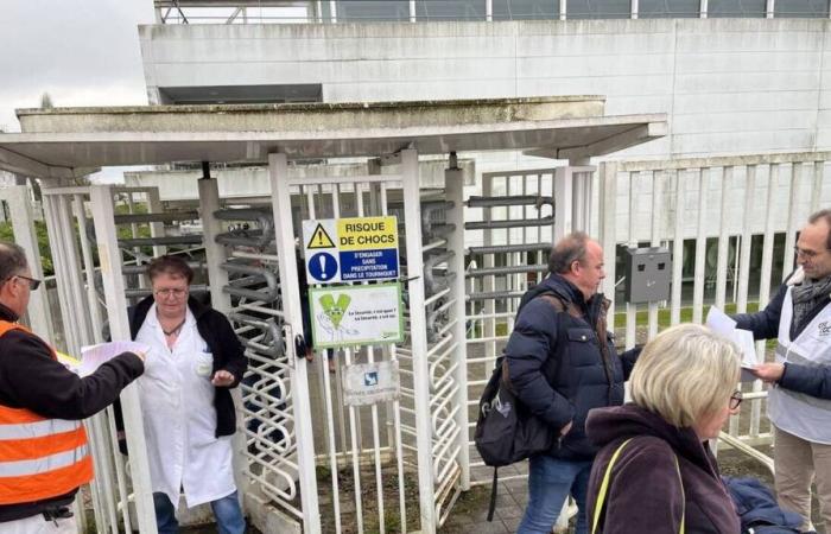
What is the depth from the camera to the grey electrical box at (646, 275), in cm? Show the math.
Edge pixels: (647, 246), (647, 303)
Actual span across the line of sight ≈ 34.6 cm
Span in pixels = 303 − 246 = 57 px
Focal length ≈ 510 px
Distance from the camera = focal length × actual span / span in pixels = 510 × 34.6 / 57 = 309.6 cm
